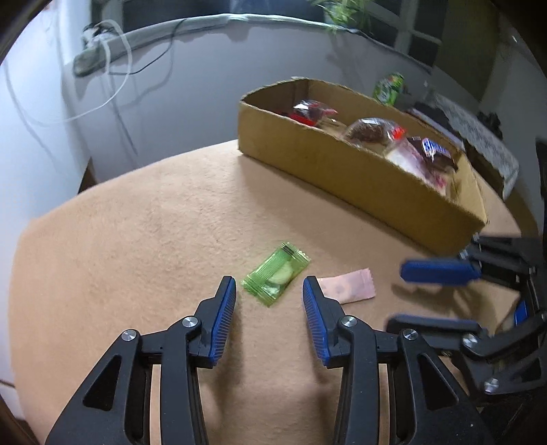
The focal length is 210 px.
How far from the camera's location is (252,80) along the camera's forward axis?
517 mm

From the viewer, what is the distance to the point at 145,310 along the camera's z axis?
11.7 centimetres

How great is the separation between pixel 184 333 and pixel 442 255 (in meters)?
0.22

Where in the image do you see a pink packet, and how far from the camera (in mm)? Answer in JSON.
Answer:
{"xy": [348, 290], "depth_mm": 137}

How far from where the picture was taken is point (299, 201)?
18.4 cm

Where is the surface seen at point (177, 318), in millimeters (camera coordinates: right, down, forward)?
(-59, 59, 117)

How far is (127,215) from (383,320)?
0.750ft

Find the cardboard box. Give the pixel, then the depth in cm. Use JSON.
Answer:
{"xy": [346, 174], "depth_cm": 16.0}

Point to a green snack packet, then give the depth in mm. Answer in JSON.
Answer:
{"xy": [275, 274], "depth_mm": 141}

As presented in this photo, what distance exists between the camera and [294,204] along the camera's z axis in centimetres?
18.1

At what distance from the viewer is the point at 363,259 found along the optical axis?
15.4cm

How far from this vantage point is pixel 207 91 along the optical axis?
0.49 m

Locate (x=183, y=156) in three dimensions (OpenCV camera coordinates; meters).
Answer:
(-0.097, -0.080, 0.213)

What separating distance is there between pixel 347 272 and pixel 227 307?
0.306 feet

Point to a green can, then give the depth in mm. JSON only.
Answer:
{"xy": [388, 87], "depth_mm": 634}

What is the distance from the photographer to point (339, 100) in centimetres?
25.7

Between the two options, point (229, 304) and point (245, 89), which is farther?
point (245, 89)

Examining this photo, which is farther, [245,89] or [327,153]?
[245,89]

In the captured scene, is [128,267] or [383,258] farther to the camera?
[383,258]

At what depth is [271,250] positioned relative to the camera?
0.15 meters

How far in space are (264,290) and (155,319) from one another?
77 mm
